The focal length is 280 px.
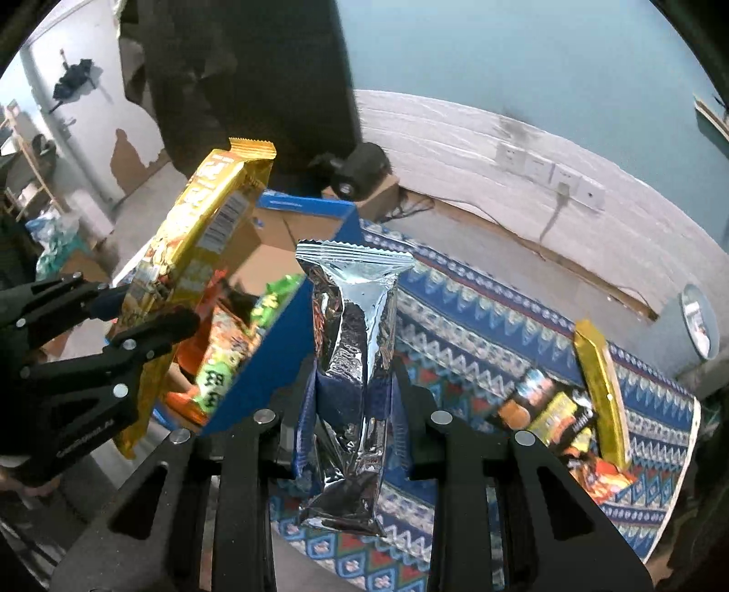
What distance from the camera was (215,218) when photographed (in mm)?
124

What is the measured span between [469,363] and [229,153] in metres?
0.314

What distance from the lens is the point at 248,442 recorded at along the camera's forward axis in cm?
6.5

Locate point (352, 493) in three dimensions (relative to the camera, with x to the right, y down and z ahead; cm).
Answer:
(0.0, 7.9, 9.1)

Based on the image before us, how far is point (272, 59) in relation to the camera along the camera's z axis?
1.688ft

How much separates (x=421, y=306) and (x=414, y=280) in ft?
0.121

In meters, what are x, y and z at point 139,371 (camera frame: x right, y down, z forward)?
(-0.099, 0.035, 0.099)

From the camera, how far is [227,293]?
13.70 inches

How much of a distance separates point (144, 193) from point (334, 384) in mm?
2380

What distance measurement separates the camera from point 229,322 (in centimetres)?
31.6

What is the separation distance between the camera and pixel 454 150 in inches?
29.40

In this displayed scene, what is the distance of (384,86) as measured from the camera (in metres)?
0.703

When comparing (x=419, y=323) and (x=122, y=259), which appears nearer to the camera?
(x=419, y=323)

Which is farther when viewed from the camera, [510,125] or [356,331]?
[510,125]

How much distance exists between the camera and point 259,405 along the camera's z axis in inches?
9.50

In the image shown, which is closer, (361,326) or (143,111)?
(361,326)

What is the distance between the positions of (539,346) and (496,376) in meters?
0.071
